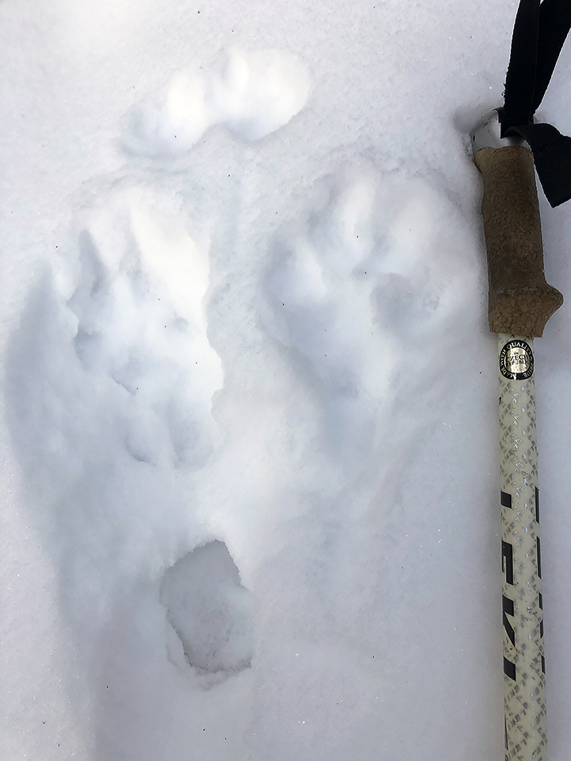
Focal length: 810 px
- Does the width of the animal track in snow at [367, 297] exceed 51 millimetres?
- Yes.
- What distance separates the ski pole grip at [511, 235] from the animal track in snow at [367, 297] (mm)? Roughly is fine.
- 84 millimetres.
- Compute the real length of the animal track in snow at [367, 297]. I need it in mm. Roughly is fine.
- 159 millimetres.
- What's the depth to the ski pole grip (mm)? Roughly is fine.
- 425 millimetres.
